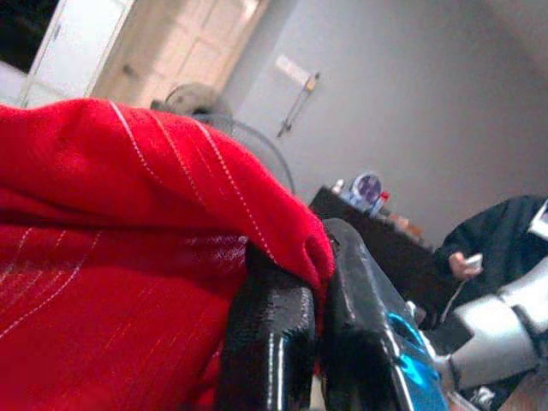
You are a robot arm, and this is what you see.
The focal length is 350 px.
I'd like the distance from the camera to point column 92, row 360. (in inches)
3 inches

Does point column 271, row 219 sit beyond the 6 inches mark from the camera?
no

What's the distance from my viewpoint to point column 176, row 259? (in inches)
4 inches

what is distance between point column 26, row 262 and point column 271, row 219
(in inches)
3 inches

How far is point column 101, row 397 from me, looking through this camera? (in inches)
3 inches

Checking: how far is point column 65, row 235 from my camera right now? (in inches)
4 inches

